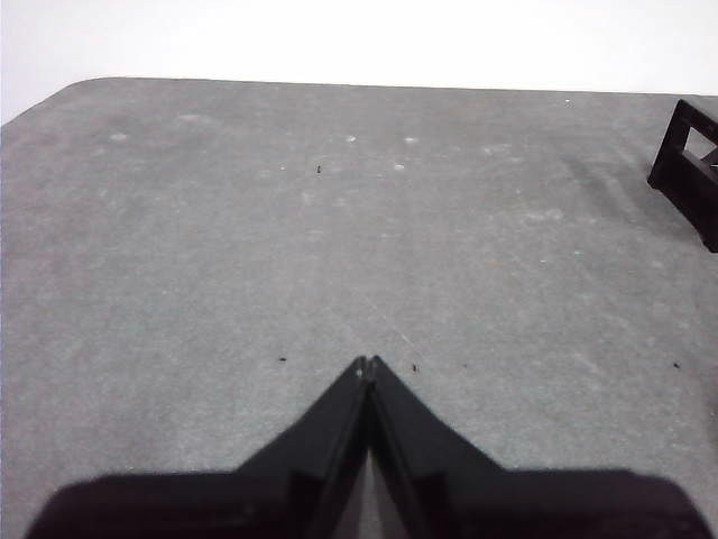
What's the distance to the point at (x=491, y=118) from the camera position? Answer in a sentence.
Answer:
It's 0.615m away.
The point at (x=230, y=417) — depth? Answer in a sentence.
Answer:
The point at (x=230, y=417) sits about 0.252m away.
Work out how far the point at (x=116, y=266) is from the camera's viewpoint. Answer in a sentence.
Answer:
The depth is 0.348m.
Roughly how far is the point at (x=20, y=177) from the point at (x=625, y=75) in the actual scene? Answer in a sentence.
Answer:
They're about 0.736m apart.
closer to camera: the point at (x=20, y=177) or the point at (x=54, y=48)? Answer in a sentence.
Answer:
The point at (x=20, y=177) is closer to the camera.
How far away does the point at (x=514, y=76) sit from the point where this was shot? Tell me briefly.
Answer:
About 0.710m.
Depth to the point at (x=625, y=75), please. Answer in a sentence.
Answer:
The depth is 0.710m.
